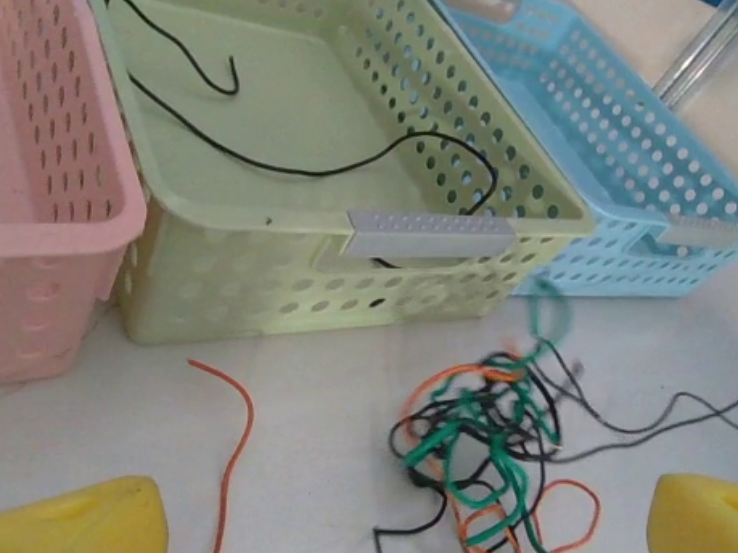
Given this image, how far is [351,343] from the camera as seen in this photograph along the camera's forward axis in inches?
11.49

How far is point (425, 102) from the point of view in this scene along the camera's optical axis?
0.396 meters

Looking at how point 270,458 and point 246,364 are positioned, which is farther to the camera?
point 246,364

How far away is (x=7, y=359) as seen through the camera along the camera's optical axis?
0.653 ft

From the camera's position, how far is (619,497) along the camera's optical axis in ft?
0.984

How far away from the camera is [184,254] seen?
0.664 ft

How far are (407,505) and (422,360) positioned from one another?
0.076 metres

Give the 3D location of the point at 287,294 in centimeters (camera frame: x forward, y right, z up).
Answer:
(24.8, -3.2, -0.7)

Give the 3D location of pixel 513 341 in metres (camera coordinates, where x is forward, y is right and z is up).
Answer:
(0.344, 0.079, -0.036)

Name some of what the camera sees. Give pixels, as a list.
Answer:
- black cable (285, 169)
- loose orange cable (224, 507)

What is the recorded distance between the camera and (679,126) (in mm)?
478

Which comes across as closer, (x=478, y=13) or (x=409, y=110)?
(x=409, y=110)

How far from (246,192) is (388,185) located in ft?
0.316

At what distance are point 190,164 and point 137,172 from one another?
0.445 ft

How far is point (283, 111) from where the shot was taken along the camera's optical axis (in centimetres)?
39.2

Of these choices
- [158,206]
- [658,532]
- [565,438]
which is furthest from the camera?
[565,438]

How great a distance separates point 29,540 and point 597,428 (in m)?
0.302

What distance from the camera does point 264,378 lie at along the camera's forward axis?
10.17 inches
